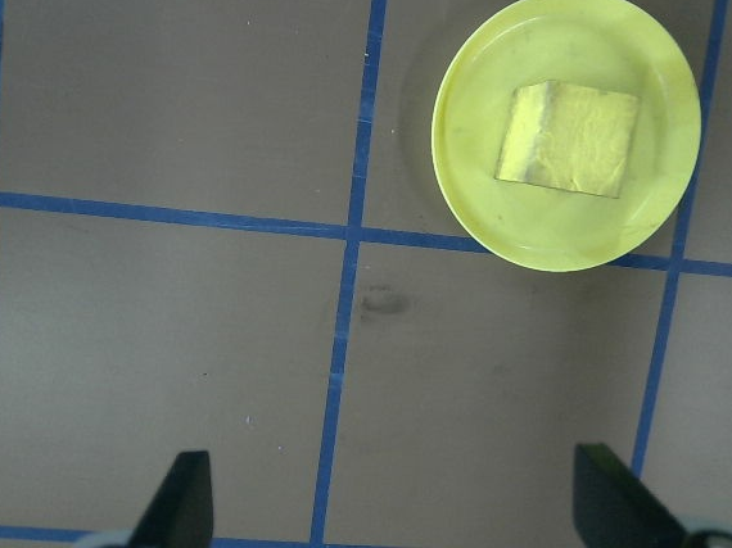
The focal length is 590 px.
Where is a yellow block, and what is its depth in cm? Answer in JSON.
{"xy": [569, 131], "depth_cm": 35.0}
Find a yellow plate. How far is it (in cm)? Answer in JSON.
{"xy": [584, 37], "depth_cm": 40.0}
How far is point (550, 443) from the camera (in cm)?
44.4
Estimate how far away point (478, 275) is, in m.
0.421
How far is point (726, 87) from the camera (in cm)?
41.6
